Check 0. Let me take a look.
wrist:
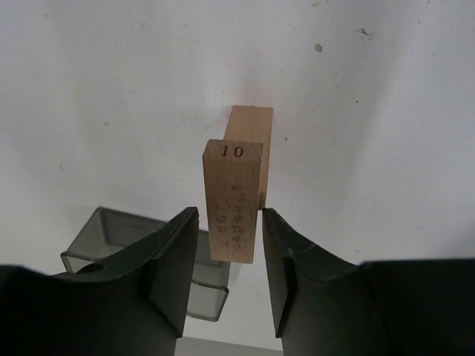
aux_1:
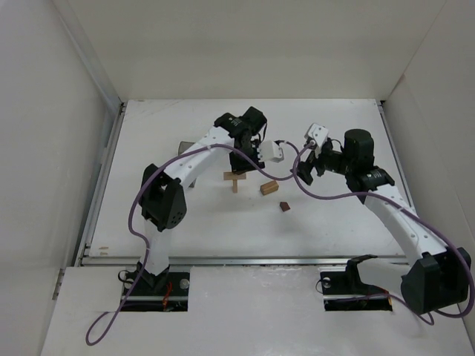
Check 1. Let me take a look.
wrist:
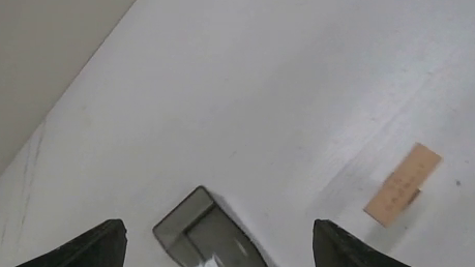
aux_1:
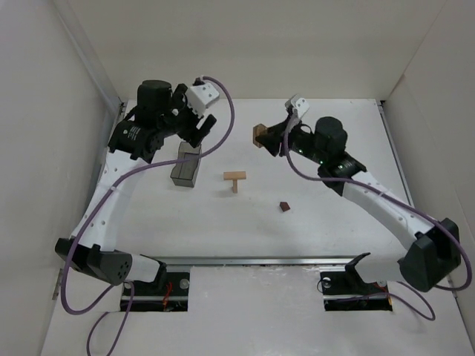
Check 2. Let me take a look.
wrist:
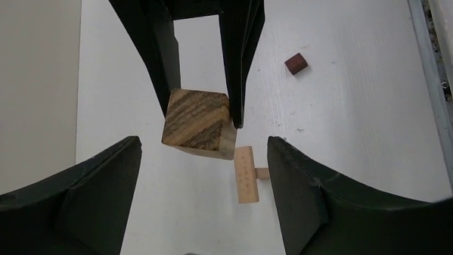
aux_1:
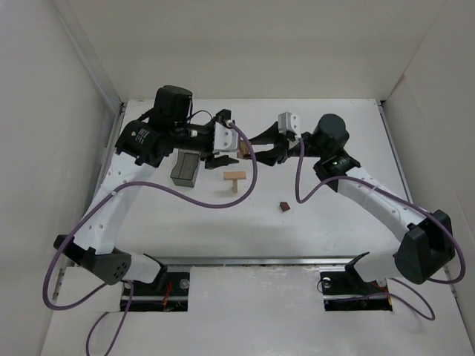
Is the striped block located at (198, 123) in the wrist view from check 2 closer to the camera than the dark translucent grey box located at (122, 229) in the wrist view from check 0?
Yes.
